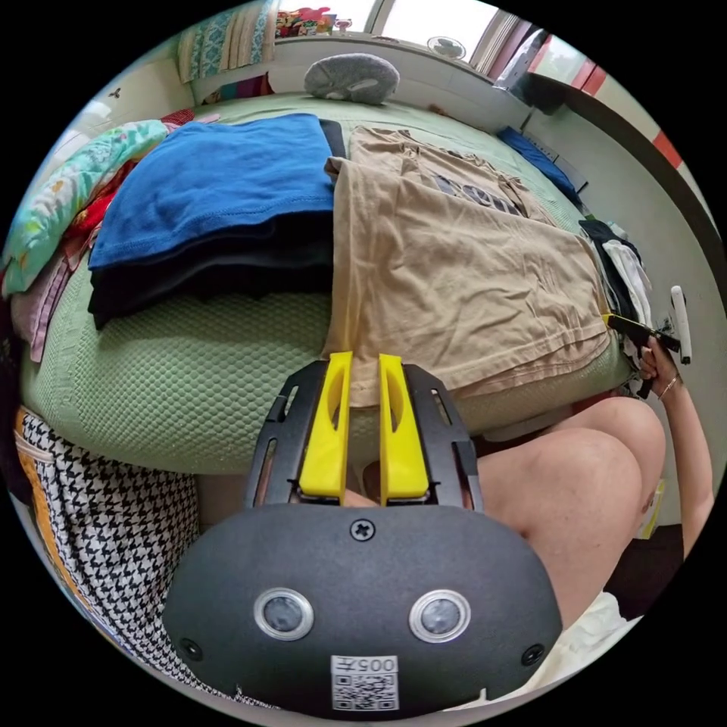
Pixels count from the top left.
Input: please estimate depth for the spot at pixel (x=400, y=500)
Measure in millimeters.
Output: 62 millimeters
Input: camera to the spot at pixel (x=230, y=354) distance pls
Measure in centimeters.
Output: 15.7 centimeters
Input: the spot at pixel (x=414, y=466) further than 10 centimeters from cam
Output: no
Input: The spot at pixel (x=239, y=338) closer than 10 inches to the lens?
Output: yes
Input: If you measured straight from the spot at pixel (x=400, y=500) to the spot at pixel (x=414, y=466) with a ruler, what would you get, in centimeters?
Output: 1.3 centimeters
